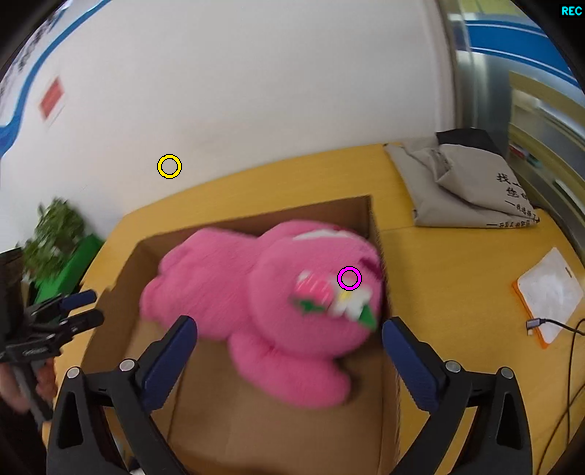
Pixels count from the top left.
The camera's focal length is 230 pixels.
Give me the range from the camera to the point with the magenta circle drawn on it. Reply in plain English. The camera is separated from the point with the magenta circle drawn on it by 0.187 metres.
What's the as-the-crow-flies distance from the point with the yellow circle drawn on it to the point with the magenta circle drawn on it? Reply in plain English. The 3D distance between the point with the yellow circle drawn on it and the point with the magenta circle drawn on it comes to 0.758 metres.
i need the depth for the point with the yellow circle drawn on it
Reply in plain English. As far as I can tell, the point with the yellow circle drawn on it is 0.675 metres from the camera.
